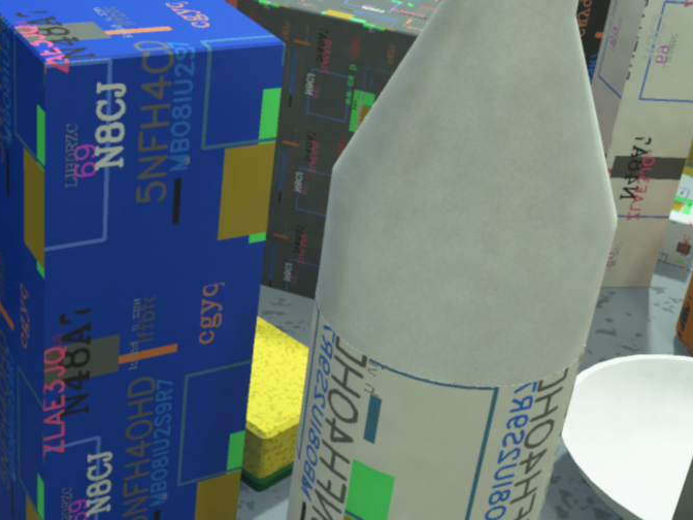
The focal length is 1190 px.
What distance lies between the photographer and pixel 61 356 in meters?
0.353

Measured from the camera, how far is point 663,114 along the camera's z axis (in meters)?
0.622

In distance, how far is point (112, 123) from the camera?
32.5 cm

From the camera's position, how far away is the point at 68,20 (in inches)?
13.21

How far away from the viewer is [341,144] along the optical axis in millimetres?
576

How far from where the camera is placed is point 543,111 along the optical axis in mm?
281

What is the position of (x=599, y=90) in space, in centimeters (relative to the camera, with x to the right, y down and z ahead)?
(13.5, -9.0, 63.7)

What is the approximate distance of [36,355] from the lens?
0.356 meters

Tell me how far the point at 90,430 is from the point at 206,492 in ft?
0.193

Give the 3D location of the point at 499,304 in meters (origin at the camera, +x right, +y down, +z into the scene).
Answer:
(0.037, 0.011, 0.289)

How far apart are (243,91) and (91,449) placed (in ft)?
0.409

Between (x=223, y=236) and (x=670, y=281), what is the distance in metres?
0.395

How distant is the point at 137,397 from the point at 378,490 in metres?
0.095

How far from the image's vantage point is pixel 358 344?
30.7 cm

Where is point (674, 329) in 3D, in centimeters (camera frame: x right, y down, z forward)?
(17.6, 3.7, 64.0)

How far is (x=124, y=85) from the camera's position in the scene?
1.053ft
